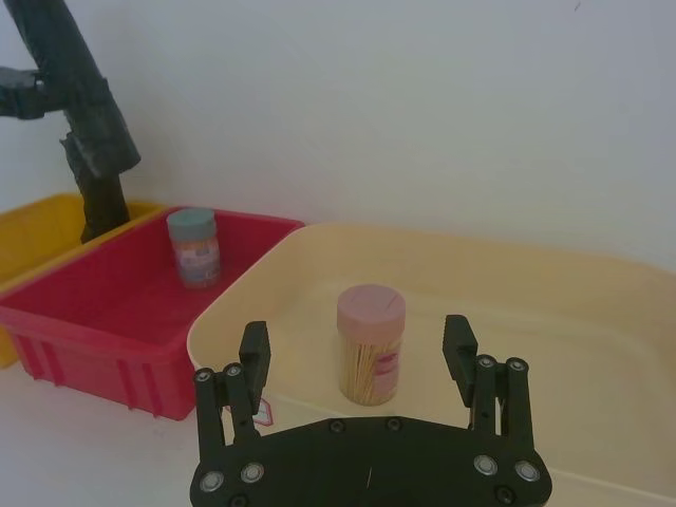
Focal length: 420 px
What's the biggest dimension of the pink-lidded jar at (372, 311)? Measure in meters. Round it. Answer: about 0.09 meters
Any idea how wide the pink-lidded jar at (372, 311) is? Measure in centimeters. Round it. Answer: about 4 centimeters
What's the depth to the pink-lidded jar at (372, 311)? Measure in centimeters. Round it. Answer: about 29 centimeters
